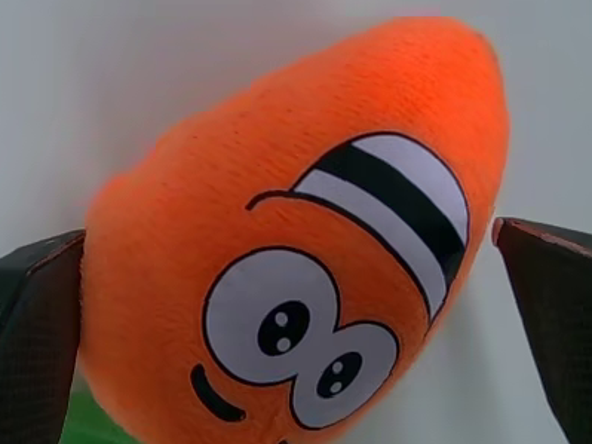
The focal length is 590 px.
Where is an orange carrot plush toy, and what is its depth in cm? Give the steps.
Location: (278, 260)
Edges: (85, 375), (507, 145)
Span in the image = √((507 − 85)² + (375 − 145)²) = 481 px
True span ≈ 7.7 cm
Distance = focal length × true span / span in the image = 590 × 7.7 / 481 = 9.4 cm
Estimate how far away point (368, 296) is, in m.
0.089
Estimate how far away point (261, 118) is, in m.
0.091
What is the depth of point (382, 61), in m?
0.090
